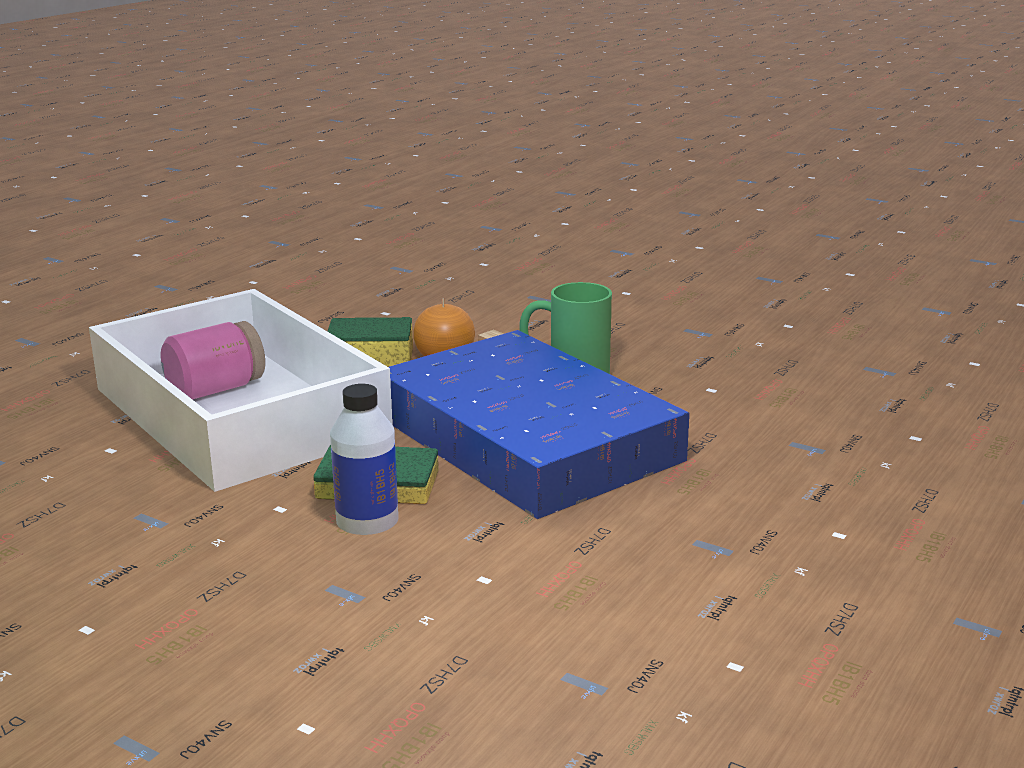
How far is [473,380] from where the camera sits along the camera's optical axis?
134.2 cm

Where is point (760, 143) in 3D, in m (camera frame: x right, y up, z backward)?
(0.474, 0.459, -2.485)

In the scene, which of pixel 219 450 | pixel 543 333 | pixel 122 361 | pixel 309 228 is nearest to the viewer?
pixel 219 450

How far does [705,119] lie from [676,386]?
1353mm

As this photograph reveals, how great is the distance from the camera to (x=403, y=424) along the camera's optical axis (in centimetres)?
134.7

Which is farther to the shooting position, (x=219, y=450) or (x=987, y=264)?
(x=987, y=264)

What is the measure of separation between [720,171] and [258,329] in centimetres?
106.1

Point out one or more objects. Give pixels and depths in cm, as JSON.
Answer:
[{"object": "sponge", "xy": [377, 337], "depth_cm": 149.3}, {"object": "jar", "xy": [213, 358], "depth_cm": 139.8}]

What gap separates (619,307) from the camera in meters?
1.685

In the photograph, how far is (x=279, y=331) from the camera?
148.9 cm

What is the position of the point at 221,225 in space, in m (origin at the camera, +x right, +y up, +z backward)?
(-0.451, 0.246, -2.025)

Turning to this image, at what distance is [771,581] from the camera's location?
109.1cm

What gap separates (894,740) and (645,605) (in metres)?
0.230

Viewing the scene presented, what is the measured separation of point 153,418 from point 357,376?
21.8cm

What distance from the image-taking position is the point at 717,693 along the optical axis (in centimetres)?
95.5

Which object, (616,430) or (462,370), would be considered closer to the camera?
(616,430)

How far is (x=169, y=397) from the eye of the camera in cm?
127.6

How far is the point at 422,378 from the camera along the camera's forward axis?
1.347 meters
